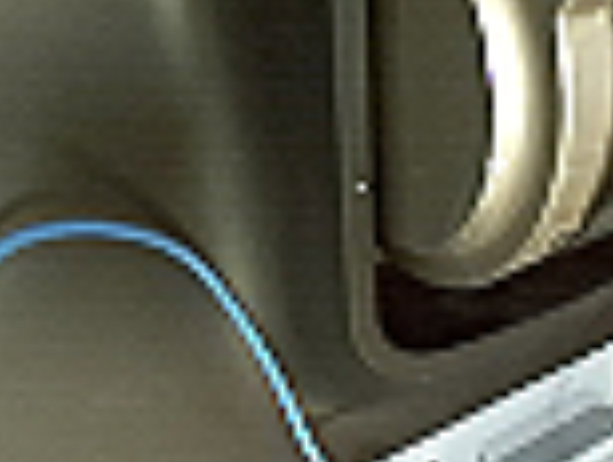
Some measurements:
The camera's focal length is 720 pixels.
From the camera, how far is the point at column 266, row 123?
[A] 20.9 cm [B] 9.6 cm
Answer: A
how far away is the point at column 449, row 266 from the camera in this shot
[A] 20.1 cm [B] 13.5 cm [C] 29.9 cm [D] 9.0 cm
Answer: A
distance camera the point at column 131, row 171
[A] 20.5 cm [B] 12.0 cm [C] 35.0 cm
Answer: A
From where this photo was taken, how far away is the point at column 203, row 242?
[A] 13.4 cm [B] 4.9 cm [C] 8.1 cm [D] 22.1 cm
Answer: D
